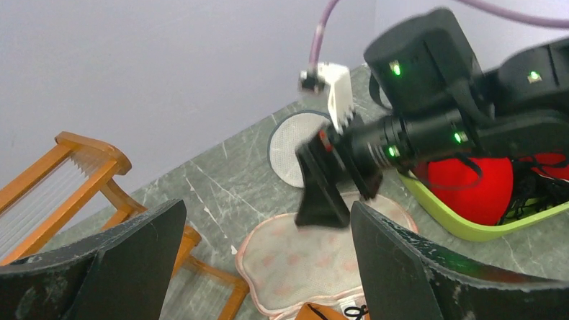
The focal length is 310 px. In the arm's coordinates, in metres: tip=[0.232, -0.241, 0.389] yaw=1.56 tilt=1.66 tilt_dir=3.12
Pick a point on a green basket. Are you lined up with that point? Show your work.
Green basket: at (465, 227)
Where the gripper would land if it went straight down: below the picture
Gap right in the picture ≈ 0.233 m
Gap up in the picture ≈ 0.171 m
Picture right, in the arm's axes = (cos(yaw), sin(yaw)) = (cos(1.56), sin(1.56)) = (0.011, 1.000)
Picture up, in the arm's axes = (-sin(yaw), cos(yaw)) = (-1.000, 0.011)
Move = gap right × picture right + gap up × picture up = 0.233 × (0.011, 1.000) + 0.171 × (-1.000, 0.011) = (-0.168, 0.235) m
Goal = tip + move = (0.232, -0.241) + (-0.168, 0.235) = (0.064, -0.006) m
Length of the move = √((-0.168)² + 0.235²) = 0.289 m
Lined up (within 0.02 m)? 0.289 ≥ 0.02, so no
